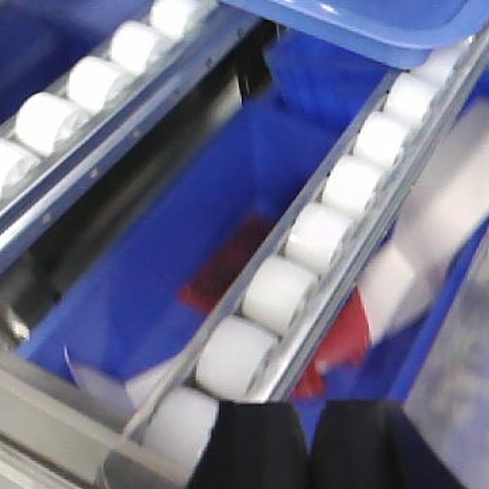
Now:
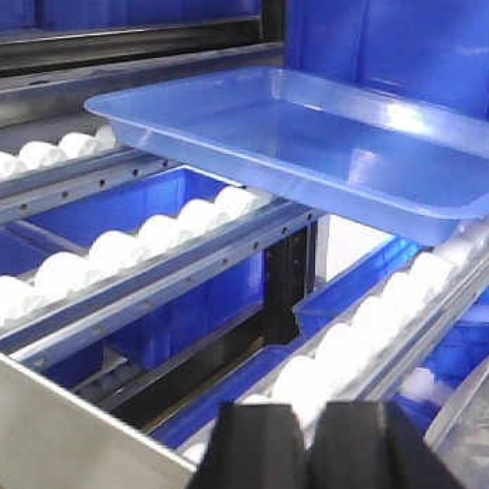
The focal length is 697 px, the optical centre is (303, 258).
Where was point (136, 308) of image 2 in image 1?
[83, 178]
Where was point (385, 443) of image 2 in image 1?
on the gripper
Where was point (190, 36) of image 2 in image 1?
out of view
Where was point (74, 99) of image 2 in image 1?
out of view
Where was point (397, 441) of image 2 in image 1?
on the gripper
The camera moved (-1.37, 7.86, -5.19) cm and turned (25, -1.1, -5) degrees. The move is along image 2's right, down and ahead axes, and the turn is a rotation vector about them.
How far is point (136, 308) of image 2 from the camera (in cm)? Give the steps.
In image 1: (83, 178)
Lens distortion: small
Corrected for the turn = (83, 178) rotated by (-25, 1.1, 5) degrees = (83, 470)
Parallax in y = 470 − 308 = 162 px
Pixels from centre = 470 − 258 = 212 px
Depth = (focal length × move down − pixels from centre × move ahead) ÷ parallax = (697 × 7.86 − 212 × (-5.19)) ÷ 162 = (5478.42 − (-1100.28)) ÷ 162 = 6578.7 ÷ 162 = 40.6 cm
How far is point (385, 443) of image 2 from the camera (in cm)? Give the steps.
In image 1: it moves with the camera, so can't triangulate
Estimated depth ≈ 10.0 cm
